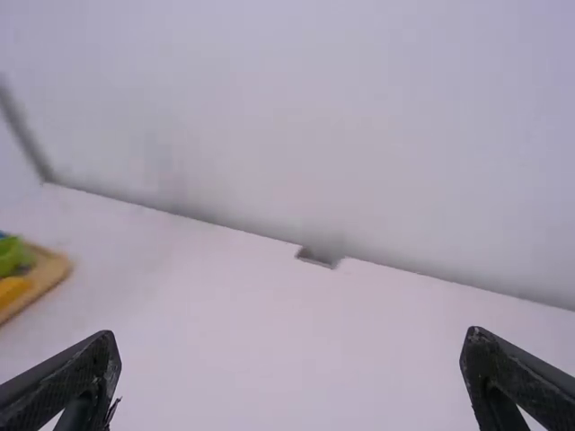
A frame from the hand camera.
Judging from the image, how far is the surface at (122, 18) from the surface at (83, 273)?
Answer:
15.3 in.
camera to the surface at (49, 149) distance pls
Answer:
31.7 in.
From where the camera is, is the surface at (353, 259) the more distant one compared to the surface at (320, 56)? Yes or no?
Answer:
Yes.
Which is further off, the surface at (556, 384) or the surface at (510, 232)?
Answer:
The surface at (510, 232).
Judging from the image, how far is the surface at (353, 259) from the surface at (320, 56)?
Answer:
10.9 in.
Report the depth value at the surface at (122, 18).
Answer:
19.7 in.
